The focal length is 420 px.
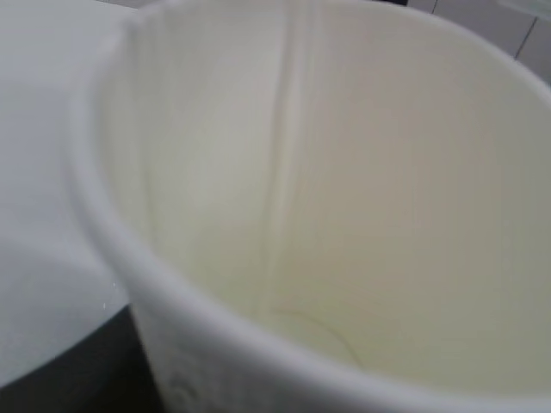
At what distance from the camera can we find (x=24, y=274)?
0.20 m

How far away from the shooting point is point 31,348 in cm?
17.3

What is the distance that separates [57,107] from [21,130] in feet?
0.10

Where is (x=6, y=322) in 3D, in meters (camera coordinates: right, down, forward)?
(-0.112, 0.054, 0.178)

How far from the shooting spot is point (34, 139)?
25.9cm

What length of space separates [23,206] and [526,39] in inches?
24.43

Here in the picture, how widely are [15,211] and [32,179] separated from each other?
2.4 centimetres

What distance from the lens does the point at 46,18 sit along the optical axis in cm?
37.4

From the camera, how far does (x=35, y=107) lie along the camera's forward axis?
281 mm

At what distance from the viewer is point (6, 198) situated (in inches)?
8.83

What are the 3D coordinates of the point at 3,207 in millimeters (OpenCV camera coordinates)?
(-140, 8, 220)

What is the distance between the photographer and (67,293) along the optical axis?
0.19 metres

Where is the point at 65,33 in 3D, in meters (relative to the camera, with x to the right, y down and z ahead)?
(-0.176, -0.133, 0.358)

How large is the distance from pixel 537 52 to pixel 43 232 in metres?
0.62

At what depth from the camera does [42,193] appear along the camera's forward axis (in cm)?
23.0

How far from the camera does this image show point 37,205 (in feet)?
0.73

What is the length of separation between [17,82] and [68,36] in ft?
0.26
